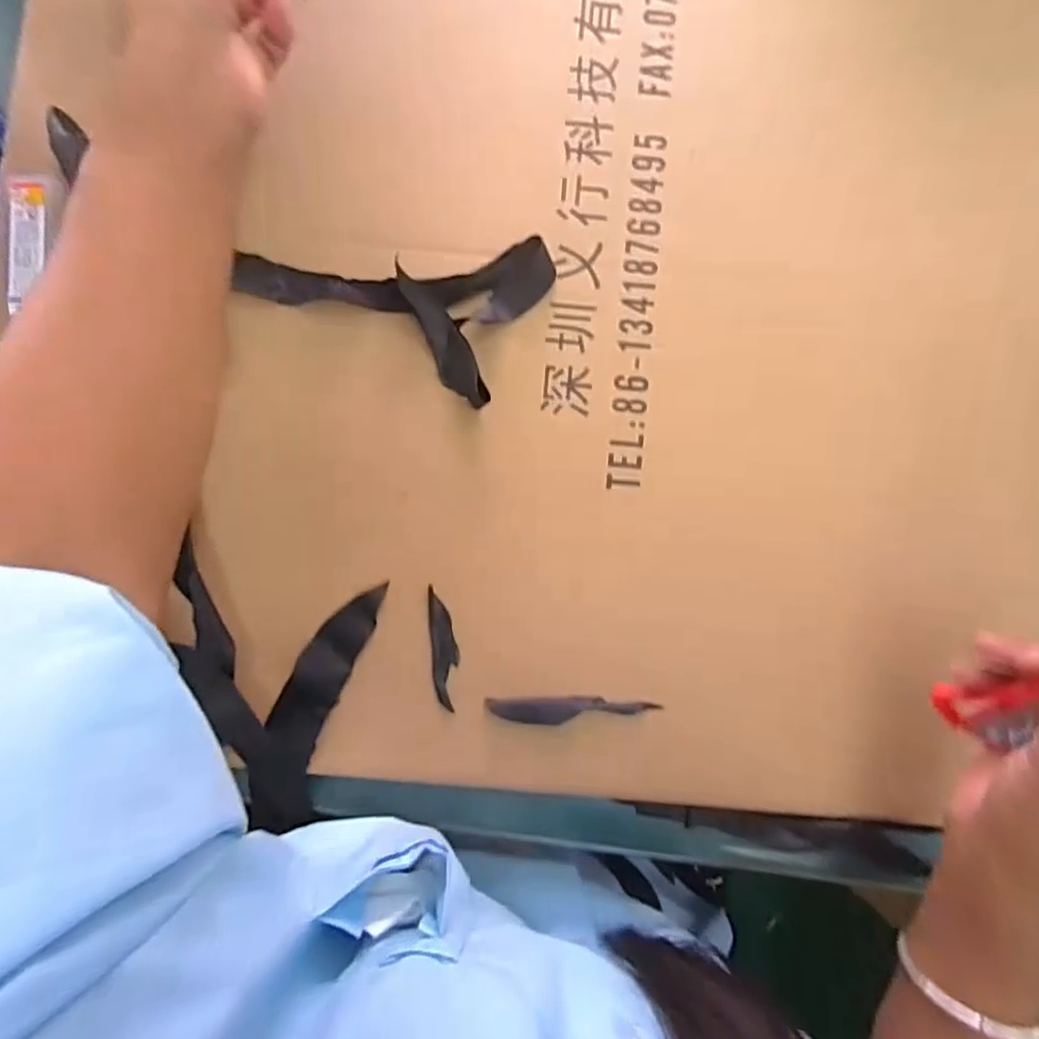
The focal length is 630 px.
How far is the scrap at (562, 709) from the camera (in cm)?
35.3
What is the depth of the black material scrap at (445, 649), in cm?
34.9
